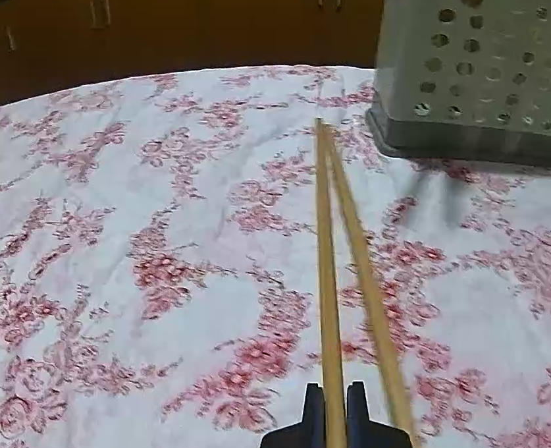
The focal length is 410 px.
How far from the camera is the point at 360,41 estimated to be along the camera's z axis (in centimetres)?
129.4

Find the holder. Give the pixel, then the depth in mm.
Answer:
(494, 58), 189 mm

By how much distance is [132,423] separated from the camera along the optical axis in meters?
0.12

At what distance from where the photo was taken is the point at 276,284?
0.538ft

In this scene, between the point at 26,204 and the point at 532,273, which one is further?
the point at 26,204

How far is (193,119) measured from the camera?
0.27 m

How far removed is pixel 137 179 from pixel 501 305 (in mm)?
198

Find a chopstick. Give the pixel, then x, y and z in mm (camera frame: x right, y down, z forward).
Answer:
(329, 327), at (19, 38, 144)

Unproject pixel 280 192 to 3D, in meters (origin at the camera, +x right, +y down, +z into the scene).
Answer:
(0.002, -0.016, 0.209)

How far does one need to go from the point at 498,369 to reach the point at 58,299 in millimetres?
186

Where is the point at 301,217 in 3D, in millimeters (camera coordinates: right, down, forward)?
(12, -3, 194)

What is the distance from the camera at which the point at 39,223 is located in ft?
0.66

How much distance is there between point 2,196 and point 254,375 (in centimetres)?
21.1

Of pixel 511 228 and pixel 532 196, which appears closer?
pixel 511 228

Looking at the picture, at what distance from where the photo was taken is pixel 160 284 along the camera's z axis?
0.17 metres

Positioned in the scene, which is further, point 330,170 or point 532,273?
point 330,170

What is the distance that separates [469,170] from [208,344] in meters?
0.18

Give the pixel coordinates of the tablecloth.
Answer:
(72, 261)

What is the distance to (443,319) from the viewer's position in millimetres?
148

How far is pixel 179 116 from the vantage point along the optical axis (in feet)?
0.91
